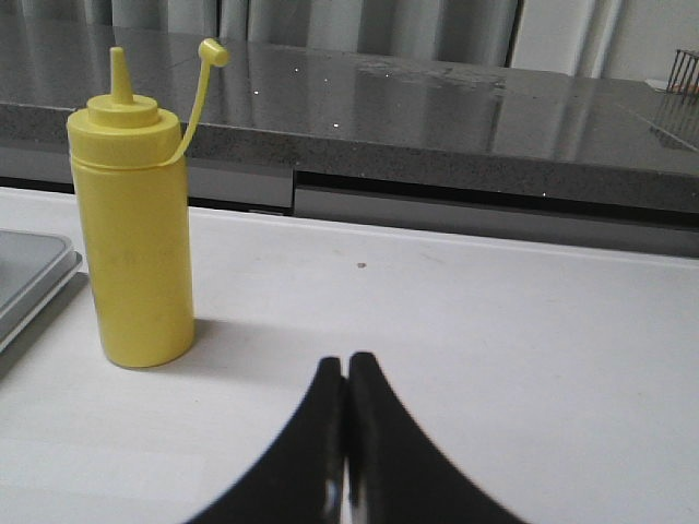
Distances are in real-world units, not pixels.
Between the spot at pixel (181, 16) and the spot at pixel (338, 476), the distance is 1.17 meters.
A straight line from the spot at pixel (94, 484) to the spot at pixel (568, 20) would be 1.07 meters long.
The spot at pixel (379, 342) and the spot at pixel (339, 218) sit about 0.22 meters from each other.
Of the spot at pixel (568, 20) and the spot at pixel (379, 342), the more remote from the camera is the spot at pixel (568, 20).
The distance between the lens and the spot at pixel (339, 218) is 0.61 meters.
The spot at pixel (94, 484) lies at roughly 0.29 meters from the camera.
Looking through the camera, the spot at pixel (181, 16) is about 1.08 meters away.
